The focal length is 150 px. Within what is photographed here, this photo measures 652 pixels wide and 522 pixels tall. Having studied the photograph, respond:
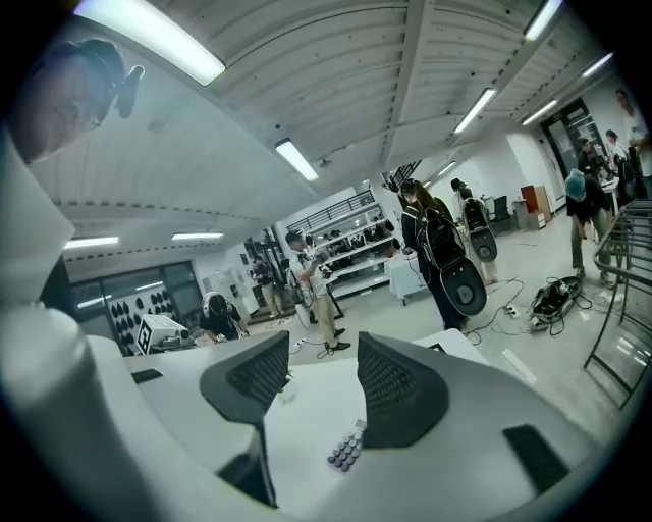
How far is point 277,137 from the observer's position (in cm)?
175.6

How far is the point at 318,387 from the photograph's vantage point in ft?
1.540

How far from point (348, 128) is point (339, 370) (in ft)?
9.822

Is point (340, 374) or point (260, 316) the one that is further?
point (260, 316)

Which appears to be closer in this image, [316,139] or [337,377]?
[337,377]

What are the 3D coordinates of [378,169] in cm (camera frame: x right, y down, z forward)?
(133.9, -233.7, 356.2)

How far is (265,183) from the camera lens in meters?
2.782

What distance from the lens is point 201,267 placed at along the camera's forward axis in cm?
412.4

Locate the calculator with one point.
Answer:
(345,450)

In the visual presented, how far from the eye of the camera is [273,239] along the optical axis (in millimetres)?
4787

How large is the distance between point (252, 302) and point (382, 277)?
14.298 ft

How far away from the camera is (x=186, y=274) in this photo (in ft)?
12.262

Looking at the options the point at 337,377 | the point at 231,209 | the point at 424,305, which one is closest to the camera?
the point at 337,377

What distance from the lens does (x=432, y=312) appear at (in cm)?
177.6

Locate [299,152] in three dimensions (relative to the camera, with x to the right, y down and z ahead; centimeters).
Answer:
(-36.1, -139.8, 175.5)

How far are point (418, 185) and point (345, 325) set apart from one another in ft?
7.318

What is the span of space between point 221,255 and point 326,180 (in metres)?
4.307

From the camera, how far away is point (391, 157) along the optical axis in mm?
3446
